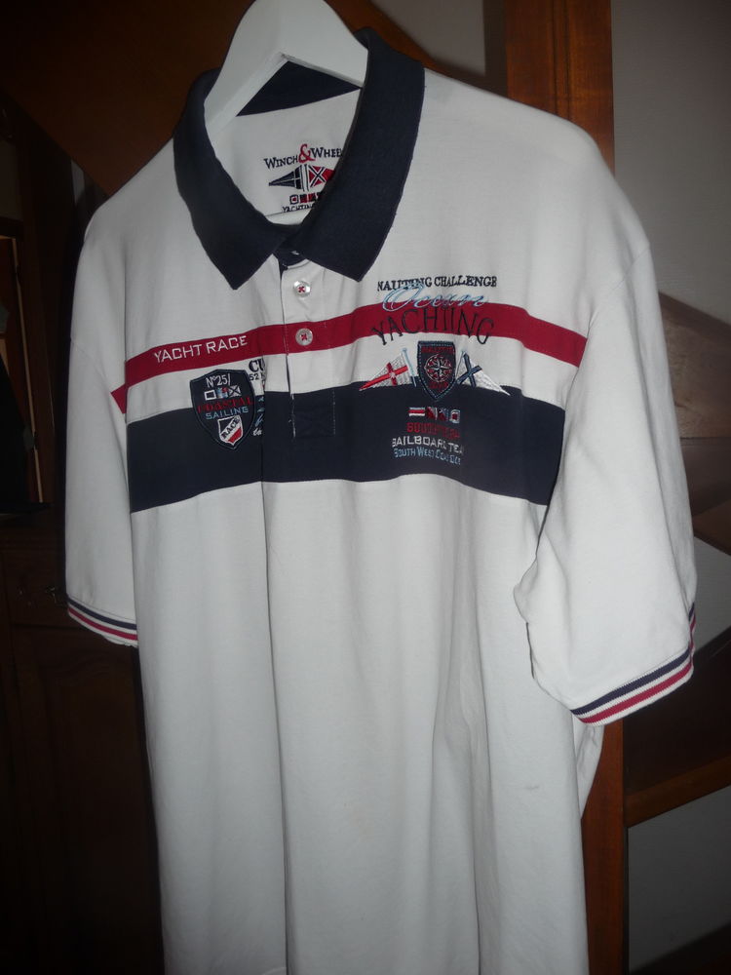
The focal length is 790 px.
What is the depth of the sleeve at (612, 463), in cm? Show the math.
Endpoints: (603, 285), (642, 708)
Physical size ~ 30.5 cm
Size in pixels = sqrt((642 - 603)**2 + (708 - 285)**2) = 425 px
Distance from the camera = focal length * physical size / size in pixels = 790 * 30.5 / 425 = 56.7 cm
